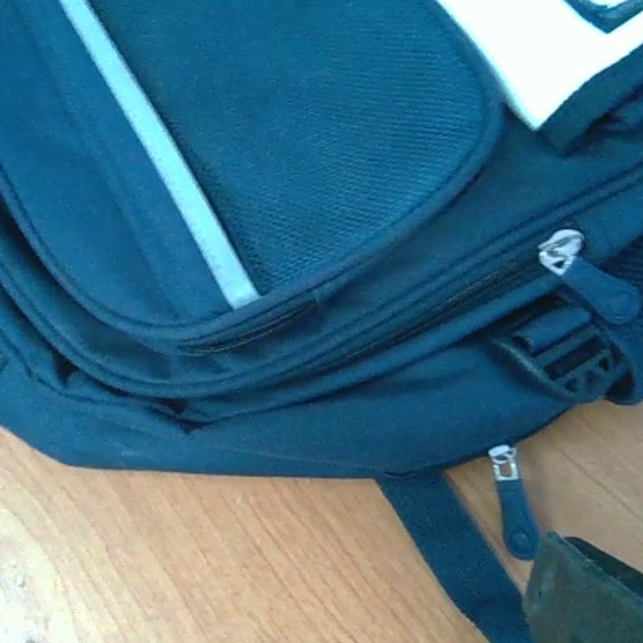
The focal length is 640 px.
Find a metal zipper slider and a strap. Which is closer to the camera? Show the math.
Metal zipper slider: pixel (612, 297), depth ≈ 21.2 cm
Strap: pixel (453, 546), depth ≈ 23.9 cm
Depths: 21.2 < 23.9
Closer: metal zipper slider
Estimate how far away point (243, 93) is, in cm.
22.4
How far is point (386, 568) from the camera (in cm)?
24.0
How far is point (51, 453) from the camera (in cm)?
25.3
